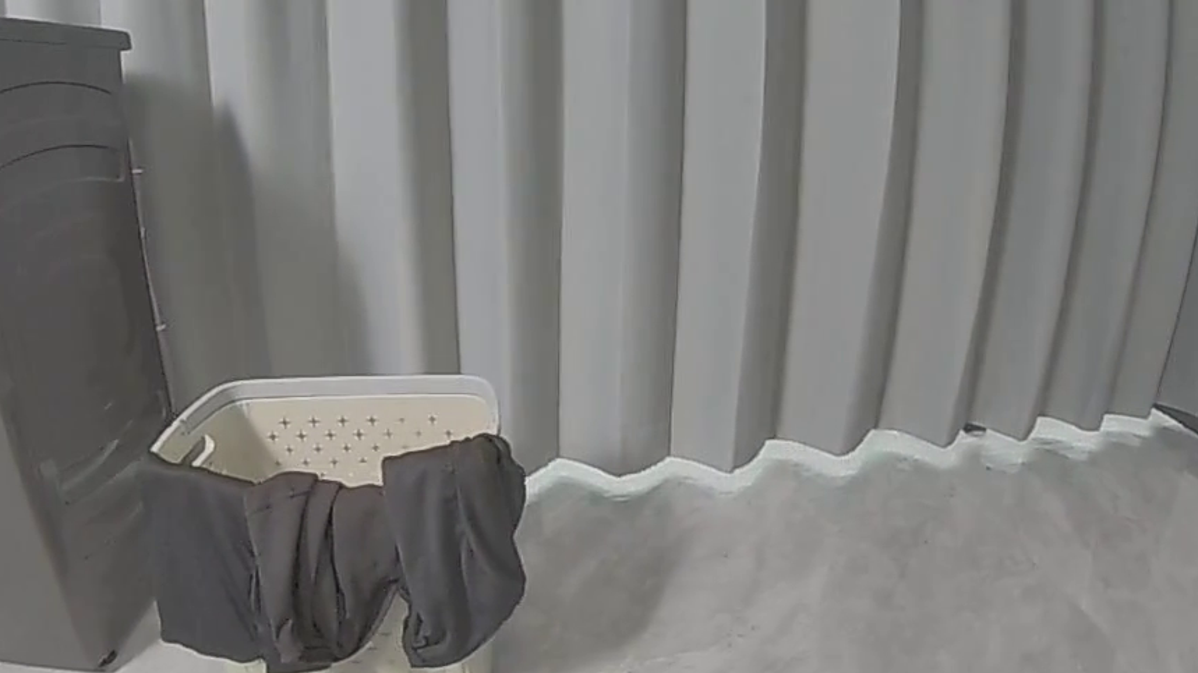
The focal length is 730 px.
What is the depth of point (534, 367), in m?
1.295
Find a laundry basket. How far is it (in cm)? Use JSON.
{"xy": [250, 429], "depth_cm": 92.7}
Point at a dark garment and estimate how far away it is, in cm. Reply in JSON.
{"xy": [455, 503], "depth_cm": 68.0}
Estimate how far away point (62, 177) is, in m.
0.804
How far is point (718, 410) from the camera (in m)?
1.334
